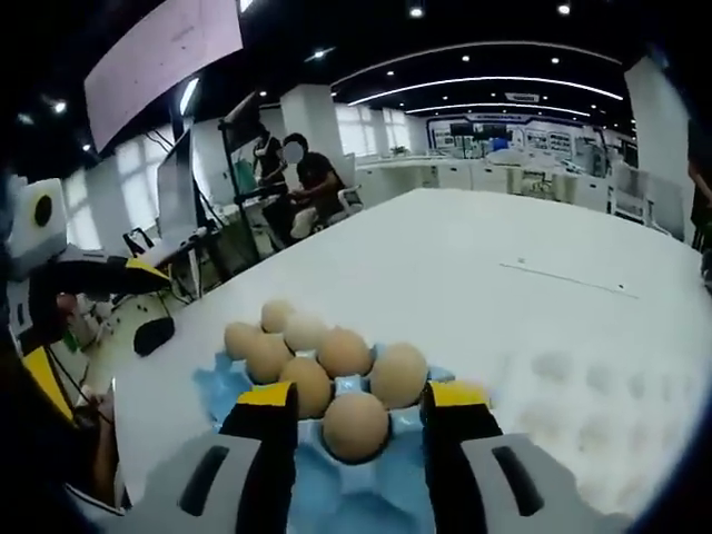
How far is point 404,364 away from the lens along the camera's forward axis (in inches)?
5.84

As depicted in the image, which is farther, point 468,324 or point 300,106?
point 300,106

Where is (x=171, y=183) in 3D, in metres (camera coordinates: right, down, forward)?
(-0.502, -0.247, 0.439)

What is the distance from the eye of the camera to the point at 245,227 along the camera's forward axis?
1644 millimetres

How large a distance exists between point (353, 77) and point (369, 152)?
2394 mm

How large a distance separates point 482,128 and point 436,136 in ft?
5.16

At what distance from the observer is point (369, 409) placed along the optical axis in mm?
119

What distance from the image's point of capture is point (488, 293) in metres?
0.27

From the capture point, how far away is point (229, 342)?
0.20 metres

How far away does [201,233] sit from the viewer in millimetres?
416

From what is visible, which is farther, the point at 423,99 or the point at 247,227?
the point at 423,99

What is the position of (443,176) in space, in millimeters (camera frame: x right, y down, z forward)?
(936, -1118, 2359)

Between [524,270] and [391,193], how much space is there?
9.781ft

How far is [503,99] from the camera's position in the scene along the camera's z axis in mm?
3947

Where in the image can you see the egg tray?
(239,389)

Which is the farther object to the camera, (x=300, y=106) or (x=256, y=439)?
(x=300, y=106)

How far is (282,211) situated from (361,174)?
60.31 inches

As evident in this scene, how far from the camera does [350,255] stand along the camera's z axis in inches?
17.85
